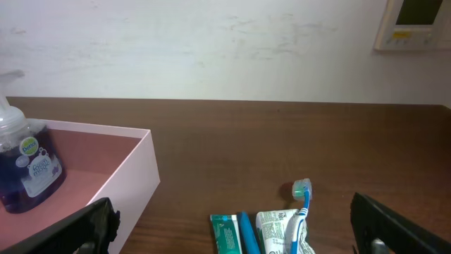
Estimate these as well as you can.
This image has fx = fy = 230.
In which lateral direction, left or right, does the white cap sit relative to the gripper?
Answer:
Left
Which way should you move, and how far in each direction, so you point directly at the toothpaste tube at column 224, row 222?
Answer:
0 mm to the right, 149 mm down
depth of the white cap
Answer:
267 mm
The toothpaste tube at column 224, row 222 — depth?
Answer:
276 mm
